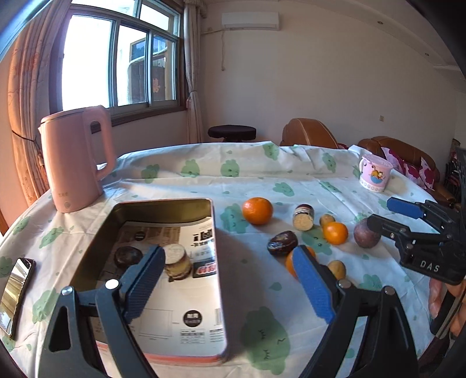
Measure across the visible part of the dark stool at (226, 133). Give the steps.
Real size ≈ 58.5 cm
Opposite edges: (207, 133), (256, 133)
Apparent size = 256 - 207 = 49 px
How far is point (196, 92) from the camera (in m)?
2.017
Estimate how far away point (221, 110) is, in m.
2.341
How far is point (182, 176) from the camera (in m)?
0.385
